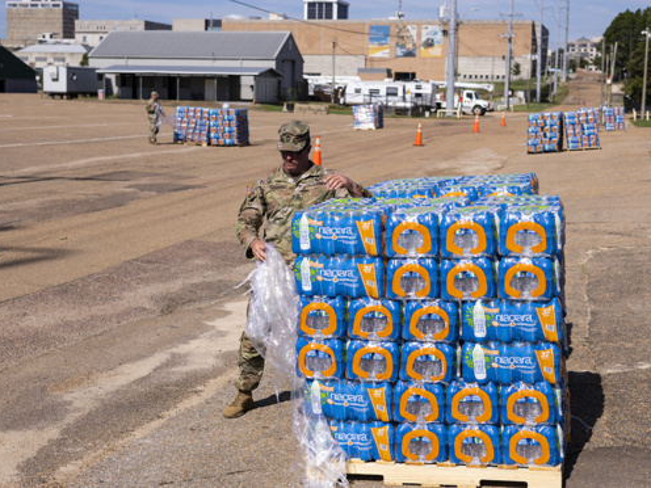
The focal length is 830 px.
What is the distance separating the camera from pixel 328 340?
5.33 m

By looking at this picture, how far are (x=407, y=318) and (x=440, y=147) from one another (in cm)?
2988

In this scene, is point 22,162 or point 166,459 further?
point 22,162

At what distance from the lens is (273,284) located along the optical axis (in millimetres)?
5784

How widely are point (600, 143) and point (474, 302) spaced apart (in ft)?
103

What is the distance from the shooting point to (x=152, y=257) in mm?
12644

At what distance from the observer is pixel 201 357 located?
315 inches

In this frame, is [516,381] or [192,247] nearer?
[516,381]

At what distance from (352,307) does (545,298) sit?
1.19 m

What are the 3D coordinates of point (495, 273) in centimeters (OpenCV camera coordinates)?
(104, 18, 509)

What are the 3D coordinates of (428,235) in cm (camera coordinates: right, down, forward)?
(63, -5, 509)

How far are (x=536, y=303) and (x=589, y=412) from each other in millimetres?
1687

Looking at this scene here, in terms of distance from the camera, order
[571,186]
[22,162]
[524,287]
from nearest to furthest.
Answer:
[524,287]
[571,186]
[22,162]

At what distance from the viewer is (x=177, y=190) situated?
20341 millimetres

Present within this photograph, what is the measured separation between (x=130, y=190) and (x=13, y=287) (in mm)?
9622

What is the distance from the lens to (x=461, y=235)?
5087mm

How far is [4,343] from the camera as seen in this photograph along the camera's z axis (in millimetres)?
8486

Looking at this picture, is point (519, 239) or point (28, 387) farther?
point (28, 387)

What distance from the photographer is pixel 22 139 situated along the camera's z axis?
107 ft

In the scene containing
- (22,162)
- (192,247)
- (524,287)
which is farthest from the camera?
(22,162)

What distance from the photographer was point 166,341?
336 inches

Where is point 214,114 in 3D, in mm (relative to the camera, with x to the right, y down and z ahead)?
(-4337, -5059, 32643)

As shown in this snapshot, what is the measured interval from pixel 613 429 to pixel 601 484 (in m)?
0.92
